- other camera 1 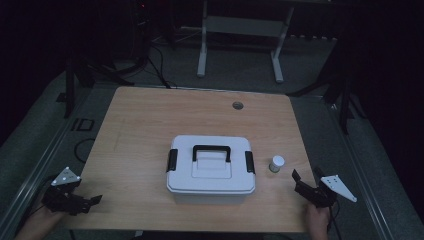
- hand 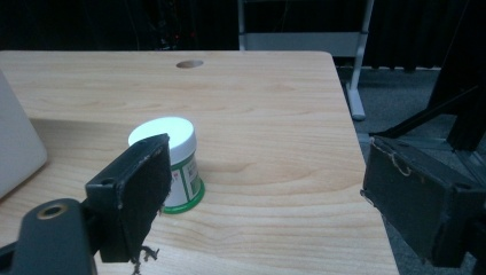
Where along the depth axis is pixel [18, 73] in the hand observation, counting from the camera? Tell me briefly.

Maybe 444 millimeters.

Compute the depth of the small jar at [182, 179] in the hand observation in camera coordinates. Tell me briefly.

159 millimeters from the camera.

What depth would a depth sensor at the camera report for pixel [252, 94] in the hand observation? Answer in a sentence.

Its depth is about 321 millimeters.

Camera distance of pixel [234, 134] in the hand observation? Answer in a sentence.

It's about 246 millimeters away.

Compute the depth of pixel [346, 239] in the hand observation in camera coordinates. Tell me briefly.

Depth: 147 millimeters.

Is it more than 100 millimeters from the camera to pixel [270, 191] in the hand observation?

Yes.

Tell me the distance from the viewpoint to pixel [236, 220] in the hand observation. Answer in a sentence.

That's 162 millimeters.

